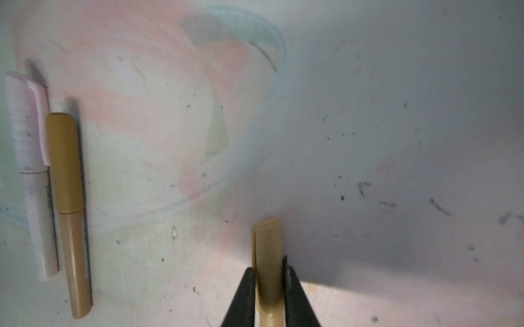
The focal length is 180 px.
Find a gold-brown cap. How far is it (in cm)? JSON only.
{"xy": [60, 123], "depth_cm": 10.9}
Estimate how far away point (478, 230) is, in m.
0.076
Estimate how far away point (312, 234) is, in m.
0.092
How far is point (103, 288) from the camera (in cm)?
13.7
